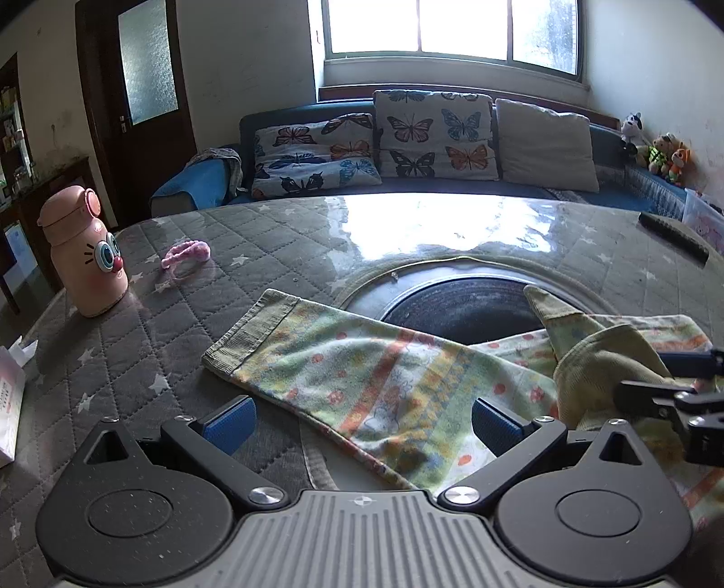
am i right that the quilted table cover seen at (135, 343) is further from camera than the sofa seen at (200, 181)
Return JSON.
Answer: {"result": false}
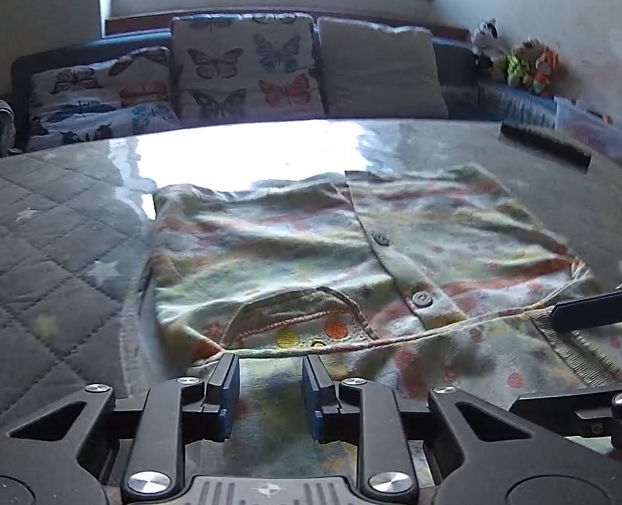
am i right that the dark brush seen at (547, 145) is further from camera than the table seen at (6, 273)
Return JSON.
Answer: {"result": true}
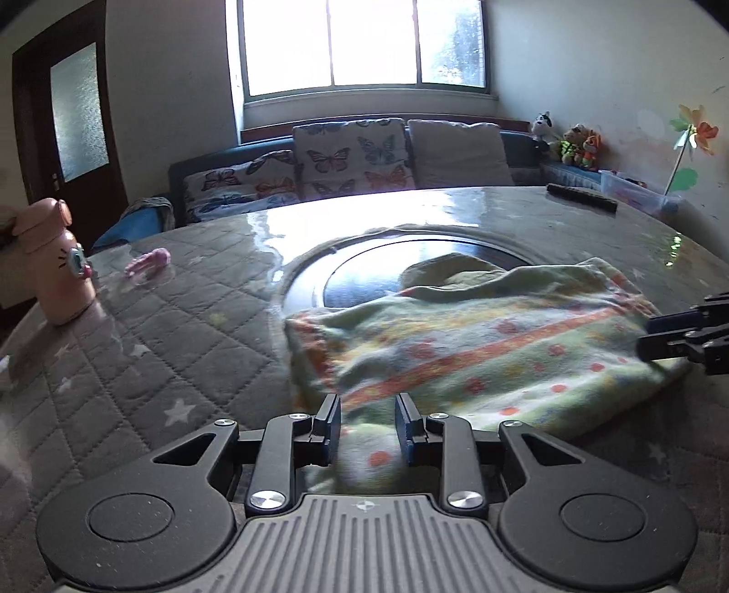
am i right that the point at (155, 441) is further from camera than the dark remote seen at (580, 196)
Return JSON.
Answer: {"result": false}
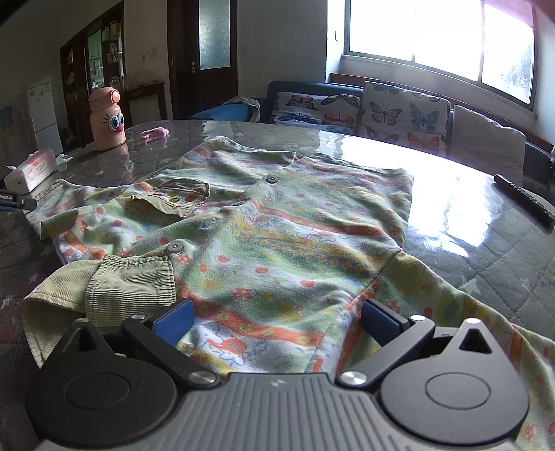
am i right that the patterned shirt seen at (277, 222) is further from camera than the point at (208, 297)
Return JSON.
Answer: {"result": true}
